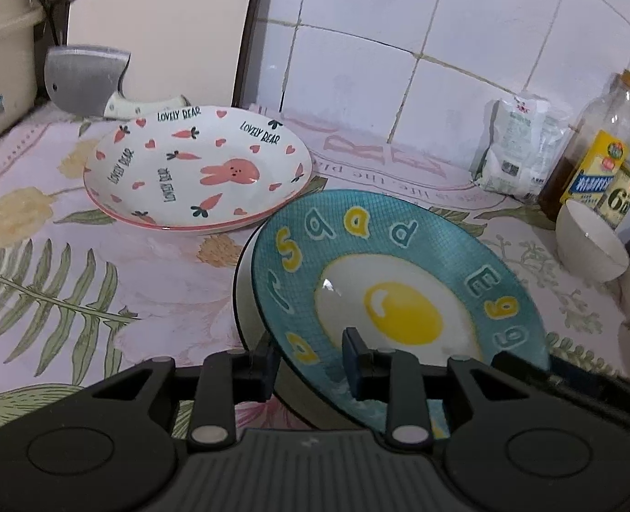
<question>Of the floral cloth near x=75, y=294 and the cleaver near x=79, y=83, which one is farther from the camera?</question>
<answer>the cleaver</answer>
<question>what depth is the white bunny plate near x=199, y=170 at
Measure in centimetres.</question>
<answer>30 centimetres</answer>
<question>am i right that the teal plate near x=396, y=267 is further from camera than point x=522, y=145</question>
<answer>no</answer>
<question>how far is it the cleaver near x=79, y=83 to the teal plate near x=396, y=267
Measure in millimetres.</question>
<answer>443 millimetres</answer>
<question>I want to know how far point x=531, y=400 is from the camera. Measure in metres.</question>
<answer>0.06 metres</answer>
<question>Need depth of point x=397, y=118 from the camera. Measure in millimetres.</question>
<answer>415 millimetres</answer>
